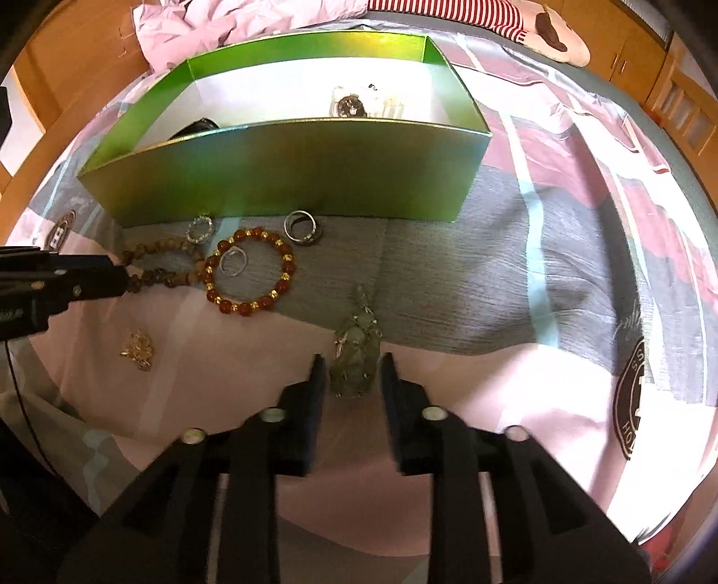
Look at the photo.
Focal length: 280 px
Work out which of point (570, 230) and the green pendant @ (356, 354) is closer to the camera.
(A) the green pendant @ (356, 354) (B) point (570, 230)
A
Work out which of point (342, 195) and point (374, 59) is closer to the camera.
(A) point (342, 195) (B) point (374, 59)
A
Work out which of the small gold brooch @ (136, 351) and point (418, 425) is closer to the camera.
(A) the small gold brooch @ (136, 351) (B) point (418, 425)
B
